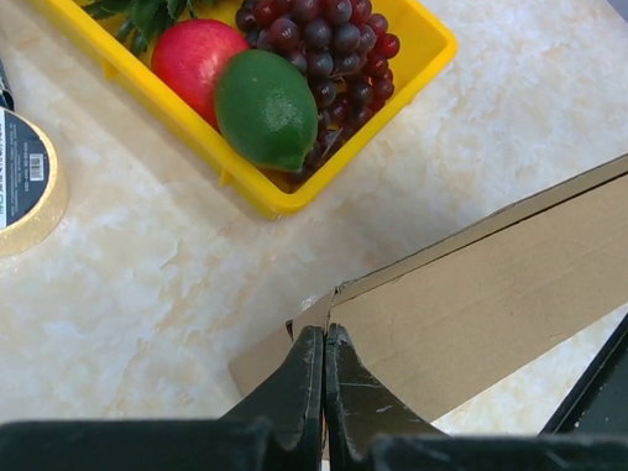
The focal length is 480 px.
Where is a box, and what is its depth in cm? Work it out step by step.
Pixel: (453, 318)
Endpoints: (463, 230), (525, 362)
Apparent span = sqrt((525 - 463)^2 + (362 - 230)^2) = 146 px
True span ≈ 6.5 cm
Distance = focal length * true span / apparent span = 480 * 6.5 / 146 = 21.4 cm
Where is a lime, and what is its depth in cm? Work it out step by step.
Pixel: (265, 108)
Endpoints: (218, 85), (315, 134)
Apparent span = sqrt((315 - 218)^2 + (134 - 85)^2) = 109 px
True span ≈ 7.0 cm
Distance = focal length * true span / apparent span = 480 * 7.0 / 109 = 30.8 cm
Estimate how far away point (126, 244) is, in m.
0.359
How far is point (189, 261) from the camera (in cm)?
36.9
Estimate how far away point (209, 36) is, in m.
0.338
